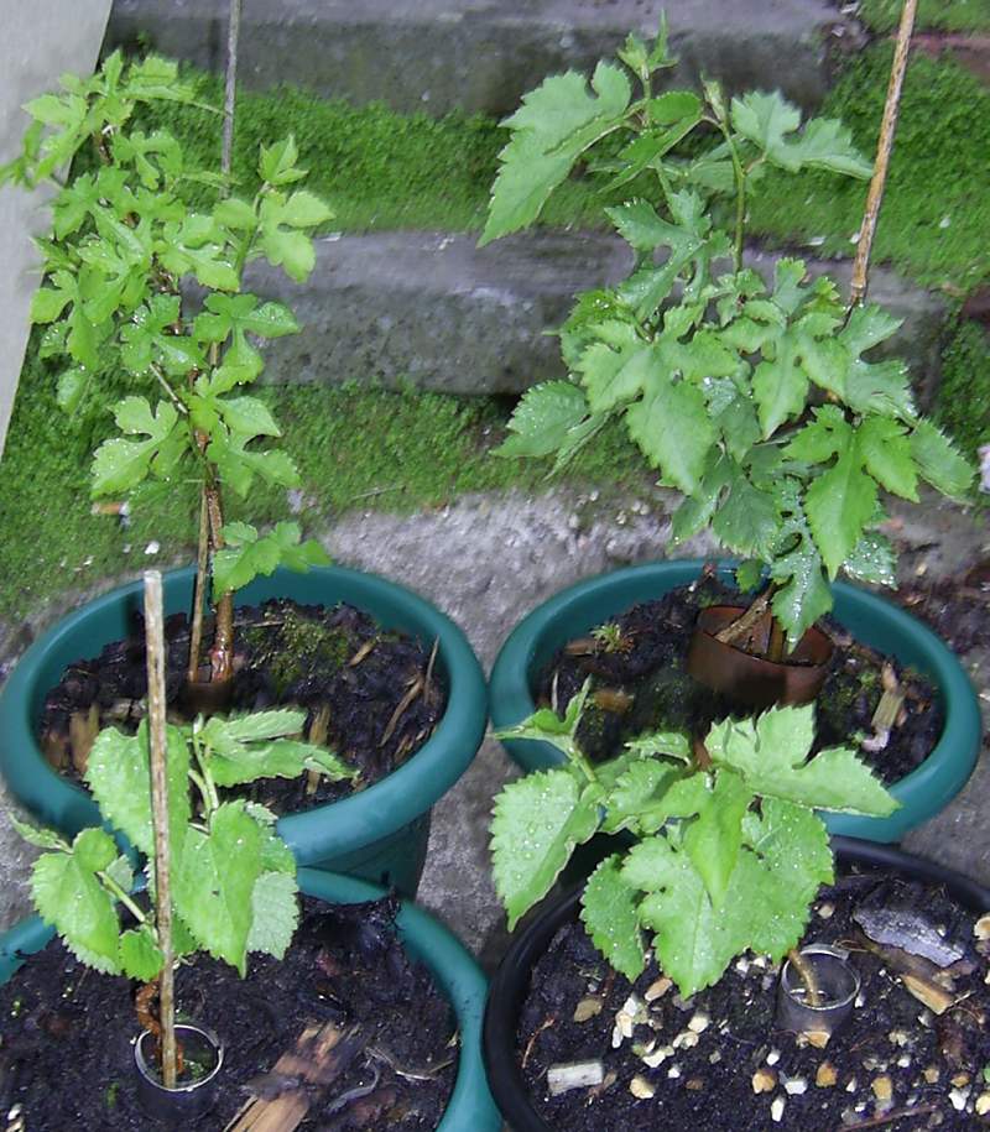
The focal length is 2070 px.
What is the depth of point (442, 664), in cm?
149.3
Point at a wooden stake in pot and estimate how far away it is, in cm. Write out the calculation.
Location: (160, 815)
Edge pixels: (152, 570), (171, 1086)
Size in the image = √((171 − 152)² + (1086 − 570)²) = 516 px
True size ≈ 26.8 cm
Distance = focal length × true size / size in the image = 2070 × 26.8 / 516 = 107.5 cm
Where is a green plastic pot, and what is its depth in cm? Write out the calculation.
Location: (849, 611)
Edge pixels: (515, 630), (979, 726)
Size in the image = √((979 − 515)² + (726 − 630)²) = 474 px
True size ≈ 34.0 cm
Distance = focal length × true size / size in the image = 2070 × 34.0 / 474 = 148.5 cm
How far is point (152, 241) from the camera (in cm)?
125.4
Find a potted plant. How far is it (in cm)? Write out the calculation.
Location: (729, 398)
Edge pixels: (630, 40), (871, 831)
Size in the image = √((871 − 630)² + (831 − 40)²) = 827 px
True size ≈ 50.4 cm
Distance = focal length × true size / size in the image = 2070 × 50.4 / 827 = 126.2 cm
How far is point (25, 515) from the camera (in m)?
1.870
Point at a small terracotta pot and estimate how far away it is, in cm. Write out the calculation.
Location: (753, 668)
Edge pixels: (689, 648), (824, 681)
Size in the image = √((824 − 689)² + (681 − 648)²) = 139 px
True size ≈ 9.8 cm
Distance = focal length × true size / size in the image = 2070 × 9.8 / 139 = 145.9 cm
